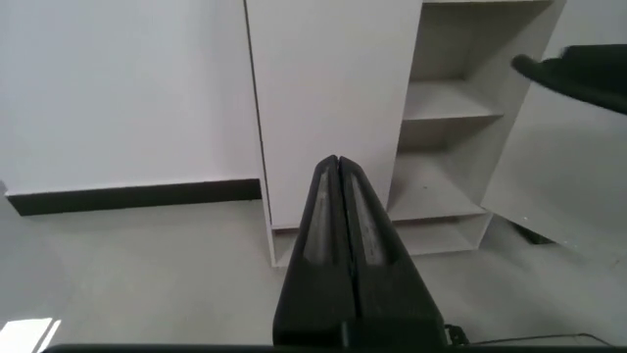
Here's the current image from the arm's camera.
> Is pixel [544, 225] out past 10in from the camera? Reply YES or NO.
YES
